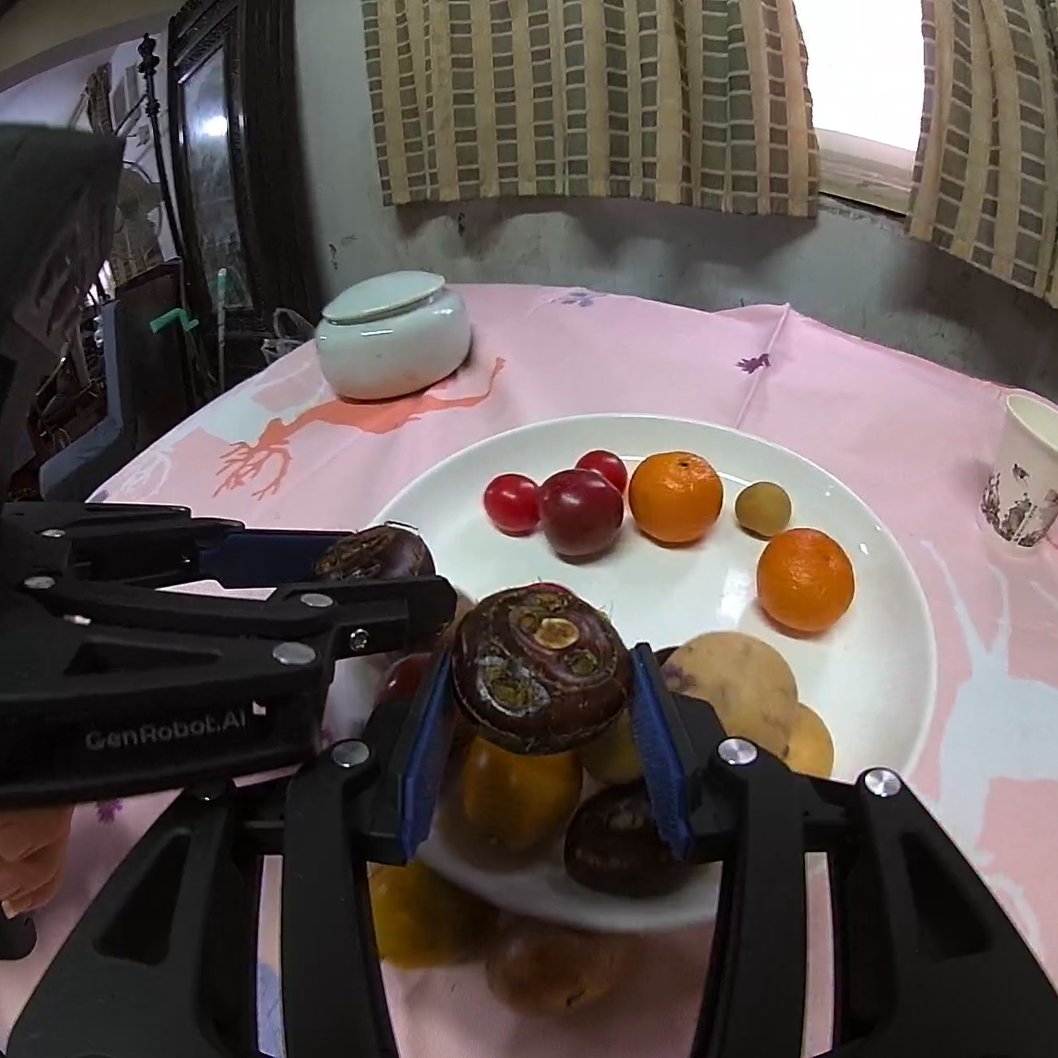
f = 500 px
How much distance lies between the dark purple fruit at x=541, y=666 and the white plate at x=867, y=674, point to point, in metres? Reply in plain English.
Between the dark purple fruit at x=541, y=666 and the white plate at x=867, y=674, the distance is 0.154 meters.
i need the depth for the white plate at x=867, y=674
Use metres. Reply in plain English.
The camera sees the white plate at x=867, y=674 at a depth of 0.172 meters.
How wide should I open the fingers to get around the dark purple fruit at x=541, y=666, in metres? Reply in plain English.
The dark purple fruit at x=541, y=666 is roughly 0.039 meters across.
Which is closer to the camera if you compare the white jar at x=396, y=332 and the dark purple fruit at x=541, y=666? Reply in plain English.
Of the white jar at x=396, y=332 and the dark purple fruit at x=541, y=666, nearest the camera position is the dark purple fruit.
